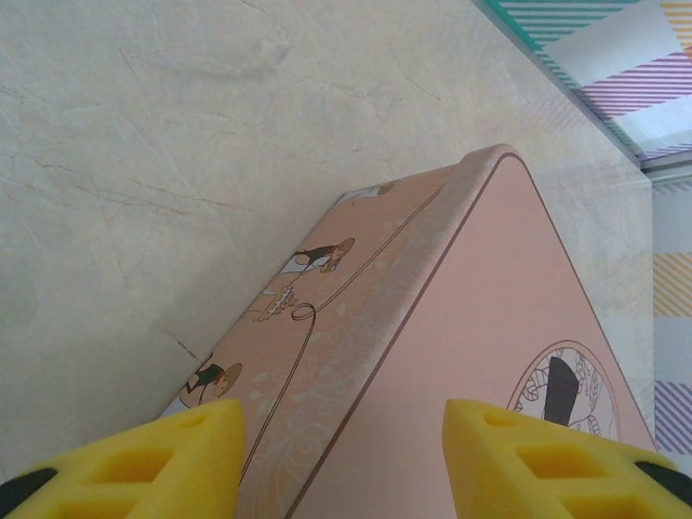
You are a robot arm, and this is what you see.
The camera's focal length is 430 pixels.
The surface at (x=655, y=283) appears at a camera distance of 59.7 cm.
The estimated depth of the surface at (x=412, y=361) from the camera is 10.5 cm.
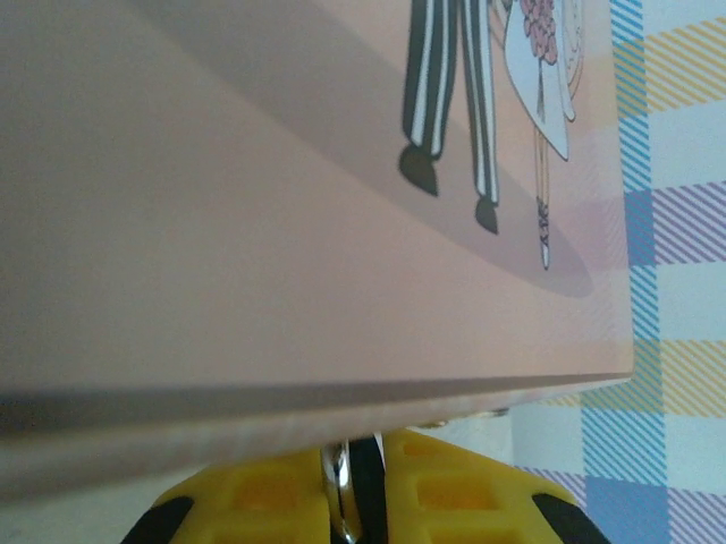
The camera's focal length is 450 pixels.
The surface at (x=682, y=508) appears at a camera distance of 51.9 cm.
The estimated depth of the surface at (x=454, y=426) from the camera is 35.0 cm.
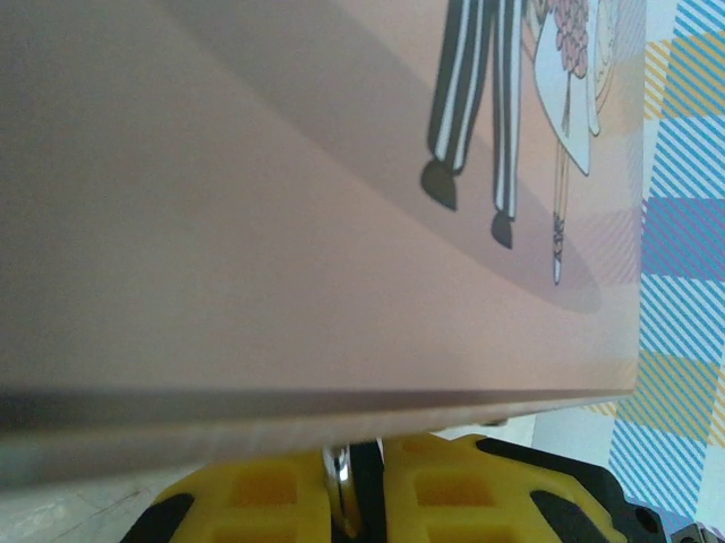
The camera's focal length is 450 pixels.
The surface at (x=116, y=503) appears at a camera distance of 12.7 cm.
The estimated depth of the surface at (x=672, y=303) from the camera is 49.8 cm.
